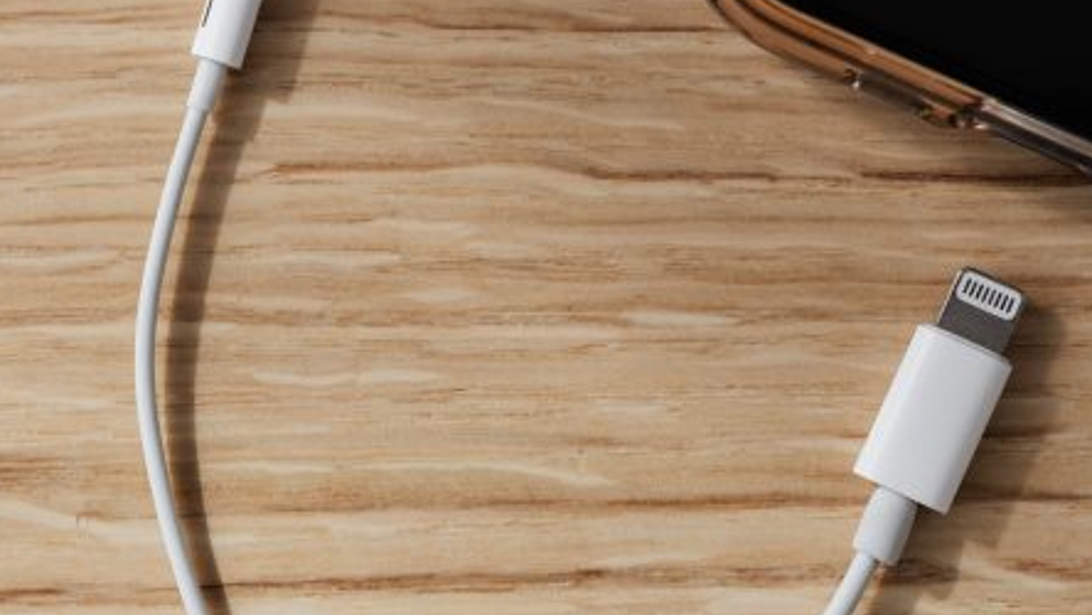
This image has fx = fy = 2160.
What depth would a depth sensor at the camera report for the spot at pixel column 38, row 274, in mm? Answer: 196mm
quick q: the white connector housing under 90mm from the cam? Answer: no
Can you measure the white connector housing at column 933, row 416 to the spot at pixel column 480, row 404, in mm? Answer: 40mm
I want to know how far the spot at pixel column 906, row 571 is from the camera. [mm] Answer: 192mm
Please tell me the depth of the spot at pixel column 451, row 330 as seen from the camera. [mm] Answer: 194mm
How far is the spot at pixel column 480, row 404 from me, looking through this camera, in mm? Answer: 194mm
